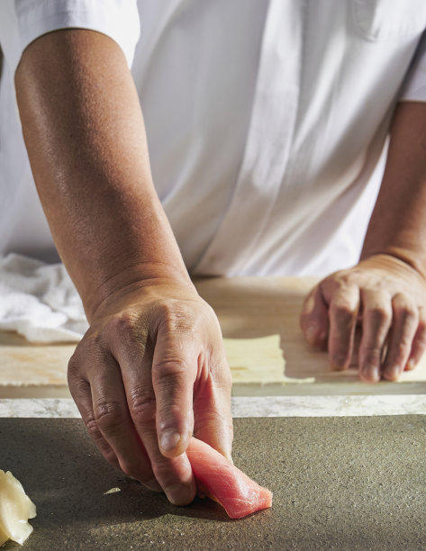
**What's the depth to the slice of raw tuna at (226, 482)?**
Looks like 56.9 cm.

